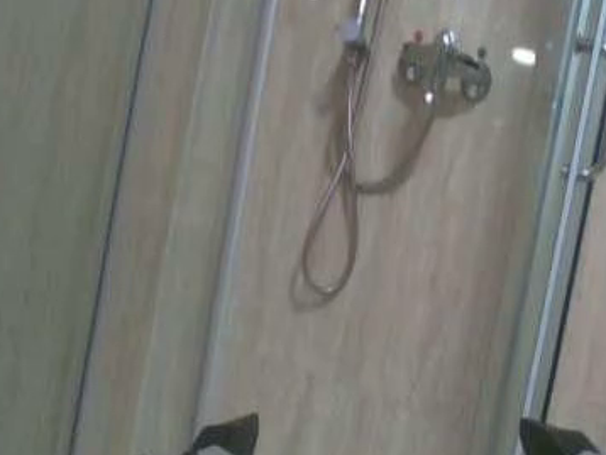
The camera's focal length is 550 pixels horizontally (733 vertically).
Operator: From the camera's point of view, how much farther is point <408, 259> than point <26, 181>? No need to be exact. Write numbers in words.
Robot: Sixty-seven centimetres.
